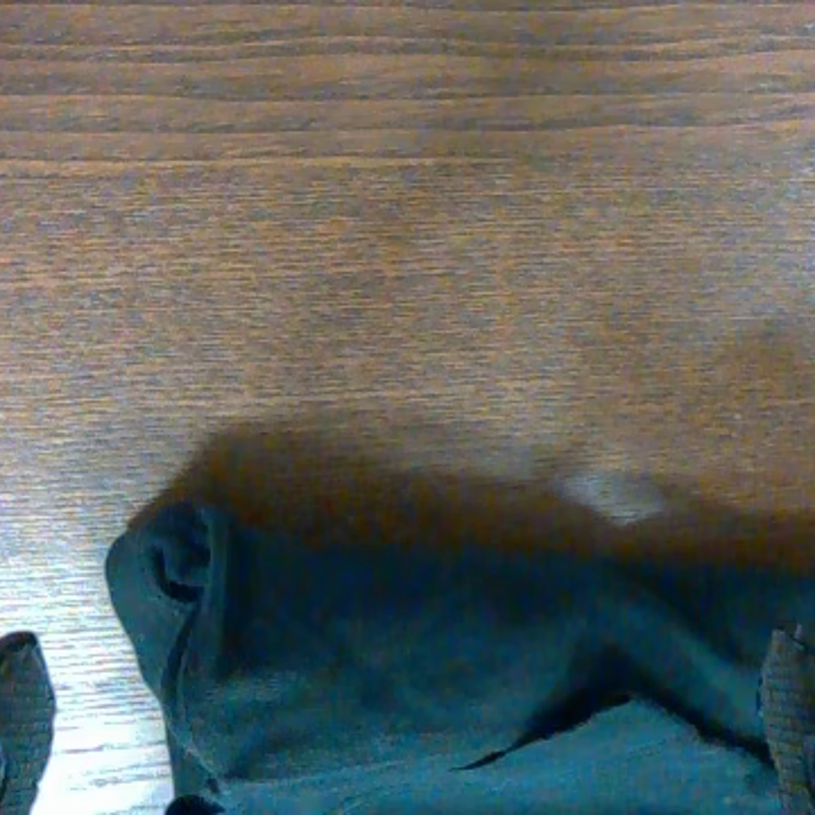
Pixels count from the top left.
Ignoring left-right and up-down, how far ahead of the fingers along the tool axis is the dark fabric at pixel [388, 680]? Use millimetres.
59 millimetres

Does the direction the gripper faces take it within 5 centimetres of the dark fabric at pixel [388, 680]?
No

